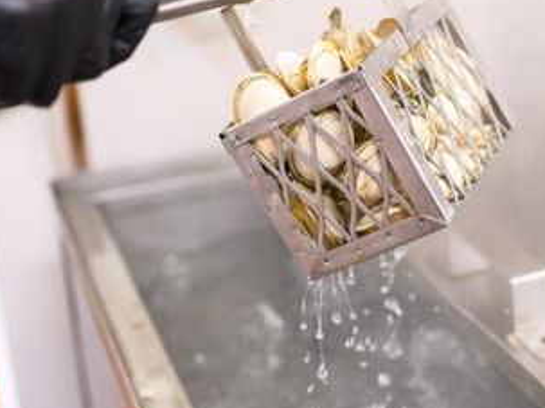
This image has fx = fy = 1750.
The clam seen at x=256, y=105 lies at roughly 41.4 inches from the camera.
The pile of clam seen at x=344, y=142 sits 39.5 inches from the camera.
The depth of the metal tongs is 37.3 inches.
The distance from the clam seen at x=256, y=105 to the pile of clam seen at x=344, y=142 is 2.9 inches.
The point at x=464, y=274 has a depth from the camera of 56.0 inches.
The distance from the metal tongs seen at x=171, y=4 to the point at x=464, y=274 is 22.0 inches.
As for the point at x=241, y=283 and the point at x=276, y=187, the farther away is the point at x=241, y=283.
